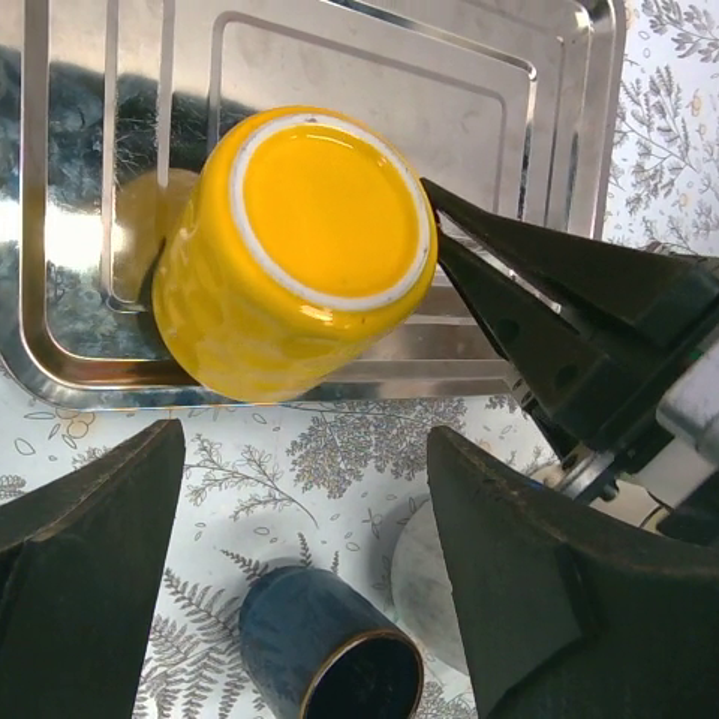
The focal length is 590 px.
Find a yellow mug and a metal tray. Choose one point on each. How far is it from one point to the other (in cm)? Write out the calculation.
Yellow mug: at (298, 253), depth ≈ 17.8 cm
Metal tray: at (492, 90), depth ≈ 33.2 cm
Gap across the image ≈ 16.3 cm
Depth gap = 33.2 - 17.8 = 15.4 cm
Total distance = √(gap across the image² + depth gap²) = √(16.3² + 15.4²) = 22.4 cm
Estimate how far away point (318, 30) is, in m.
0.28
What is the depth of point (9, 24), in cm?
20.9
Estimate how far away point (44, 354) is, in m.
0.23
